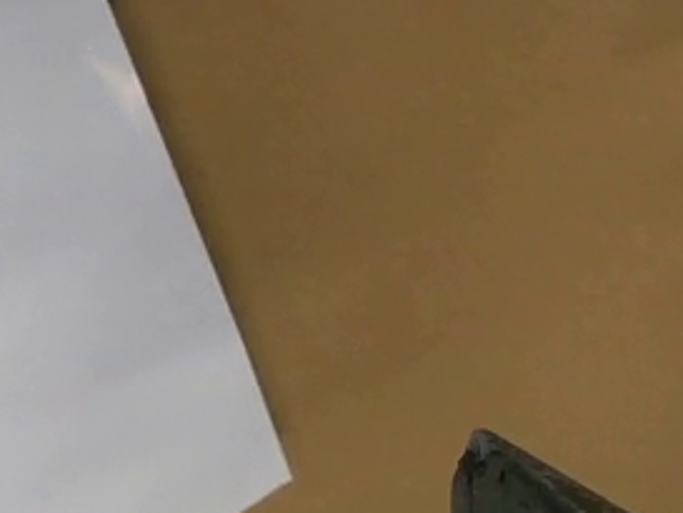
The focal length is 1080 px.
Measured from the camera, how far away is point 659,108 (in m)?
0.37

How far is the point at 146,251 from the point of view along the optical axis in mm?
296

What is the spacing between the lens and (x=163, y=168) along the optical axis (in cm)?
28.9

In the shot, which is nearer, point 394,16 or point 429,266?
point 394,16

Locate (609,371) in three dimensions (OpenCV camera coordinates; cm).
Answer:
(9.3, 4.1, 39.9)

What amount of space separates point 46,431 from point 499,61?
0.17 m

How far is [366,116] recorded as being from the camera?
320 mm

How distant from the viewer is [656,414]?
417 mm

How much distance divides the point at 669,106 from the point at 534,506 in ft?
0.91

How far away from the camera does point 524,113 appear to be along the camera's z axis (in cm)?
34.6

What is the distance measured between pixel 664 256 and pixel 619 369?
0.04 meters

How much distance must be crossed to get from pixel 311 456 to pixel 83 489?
0.08m

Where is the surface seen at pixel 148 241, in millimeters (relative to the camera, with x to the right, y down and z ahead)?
(-54, -4, 295)

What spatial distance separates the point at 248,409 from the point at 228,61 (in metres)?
0.10

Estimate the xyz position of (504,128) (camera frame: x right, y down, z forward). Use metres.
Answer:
(0.048, -0.039, 0.344)

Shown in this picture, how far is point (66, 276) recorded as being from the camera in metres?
0.29

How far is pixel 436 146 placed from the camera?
13.18 inches

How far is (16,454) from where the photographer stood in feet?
0.96

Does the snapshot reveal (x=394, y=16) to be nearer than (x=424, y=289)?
Yes

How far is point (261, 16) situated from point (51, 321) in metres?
0.10

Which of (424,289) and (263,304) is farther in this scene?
(424,289)
